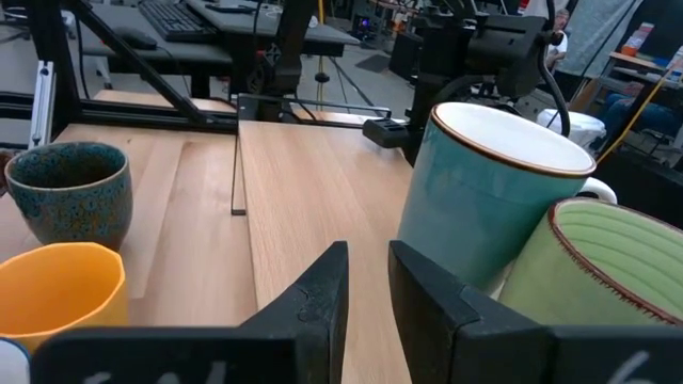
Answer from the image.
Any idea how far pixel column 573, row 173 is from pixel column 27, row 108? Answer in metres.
approx. 0.822 metres
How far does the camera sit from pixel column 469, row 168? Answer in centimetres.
approx. 18.2 centimetres
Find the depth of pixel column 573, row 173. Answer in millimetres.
approx. 171 millimetres
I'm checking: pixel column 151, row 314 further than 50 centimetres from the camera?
nope
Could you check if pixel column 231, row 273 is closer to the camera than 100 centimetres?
yep
